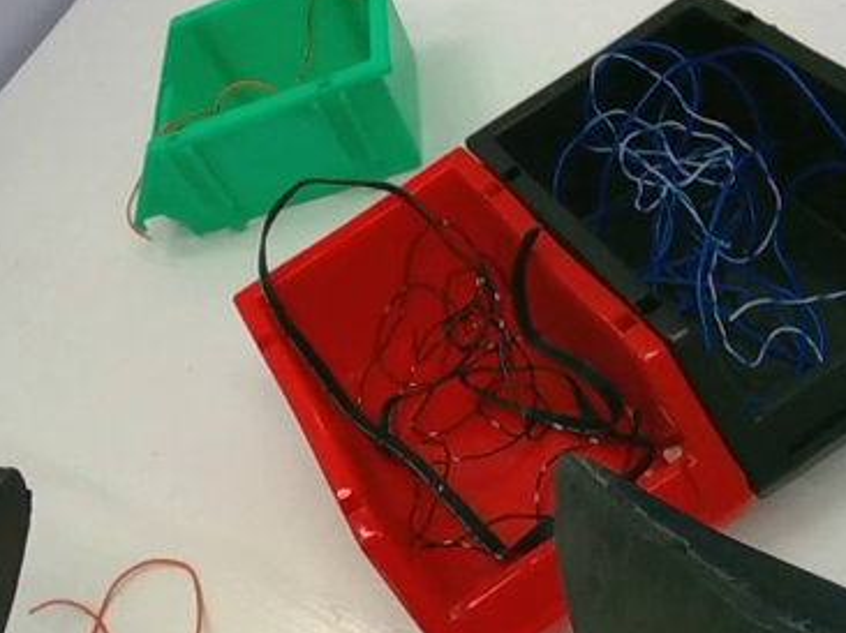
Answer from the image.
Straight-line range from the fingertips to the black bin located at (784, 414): 22.4 cm.
